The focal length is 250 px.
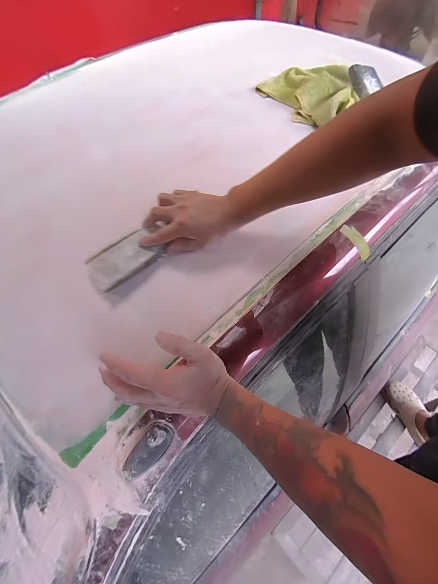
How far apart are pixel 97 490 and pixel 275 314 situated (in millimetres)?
335

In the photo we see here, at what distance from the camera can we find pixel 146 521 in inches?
13.47

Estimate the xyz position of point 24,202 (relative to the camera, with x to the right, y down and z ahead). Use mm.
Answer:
(-385, -177, 488)

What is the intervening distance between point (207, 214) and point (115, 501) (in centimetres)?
40.0

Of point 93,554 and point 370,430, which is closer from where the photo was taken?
point 93,554

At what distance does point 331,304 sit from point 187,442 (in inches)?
12.29

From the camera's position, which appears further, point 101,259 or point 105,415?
point 101,259

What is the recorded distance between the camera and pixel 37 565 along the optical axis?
13.33 inches

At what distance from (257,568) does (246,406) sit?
177.6 cm

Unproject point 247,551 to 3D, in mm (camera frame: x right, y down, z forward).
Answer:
(76, 682, 646)

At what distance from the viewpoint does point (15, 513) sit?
0.349m

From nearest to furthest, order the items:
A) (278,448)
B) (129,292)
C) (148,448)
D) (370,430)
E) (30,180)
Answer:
(278,448), (148,448), (129,292), (30,180), (370,430)

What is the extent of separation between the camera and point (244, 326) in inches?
14.43

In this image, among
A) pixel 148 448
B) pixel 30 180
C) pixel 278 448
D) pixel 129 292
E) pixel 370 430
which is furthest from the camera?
pixel 370 430

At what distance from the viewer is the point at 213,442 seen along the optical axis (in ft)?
1.209

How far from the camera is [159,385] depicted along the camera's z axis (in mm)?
273

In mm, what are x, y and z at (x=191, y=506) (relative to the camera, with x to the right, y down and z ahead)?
(-44, 335, 386)

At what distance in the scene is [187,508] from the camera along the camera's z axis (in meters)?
0.383

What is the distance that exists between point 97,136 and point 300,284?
1.869 feet

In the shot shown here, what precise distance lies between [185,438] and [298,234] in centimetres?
36.2

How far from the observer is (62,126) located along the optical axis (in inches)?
23.61

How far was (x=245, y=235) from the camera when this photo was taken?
1.378ft

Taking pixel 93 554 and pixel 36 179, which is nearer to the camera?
pixel 93 554
